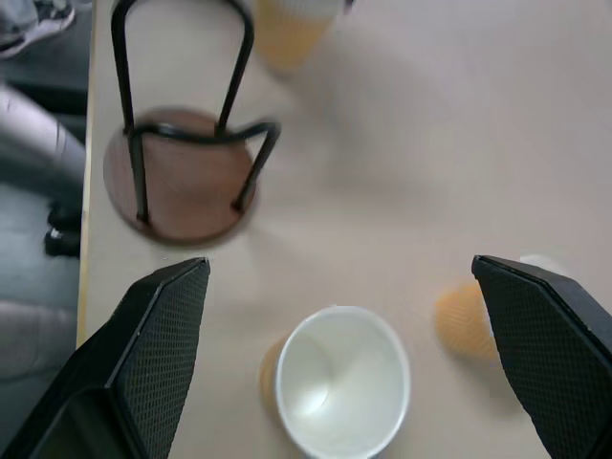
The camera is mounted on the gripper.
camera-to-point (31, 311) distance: 39.5 cm.
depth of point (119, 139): 26.7 cm.
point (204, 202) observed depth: 27.8 cm.
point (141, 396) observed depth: 6.3 cm.
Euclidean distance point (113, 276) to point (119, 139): 9.8 cm.
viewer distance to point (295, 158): 32.3 cm.
